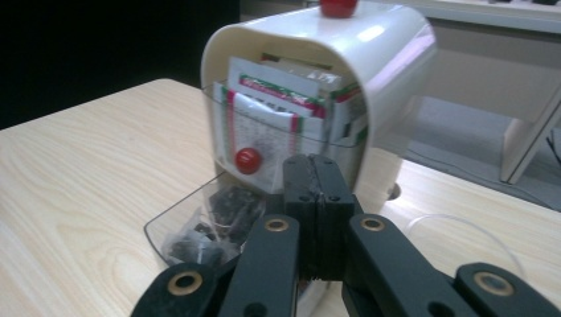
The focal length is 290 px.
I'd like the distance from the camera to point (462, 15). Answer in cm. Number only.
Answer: 114
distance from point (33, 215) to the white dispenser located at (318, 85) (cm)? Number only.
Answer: 35
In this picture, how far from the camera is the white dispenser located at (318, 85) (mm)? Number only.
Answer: 169
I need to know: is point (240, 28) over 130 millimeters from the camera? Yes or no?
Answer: Yes.
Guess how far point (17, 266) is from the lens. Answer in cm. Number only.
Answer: 27
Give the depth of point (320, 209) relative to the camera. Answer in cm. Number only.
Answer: 8
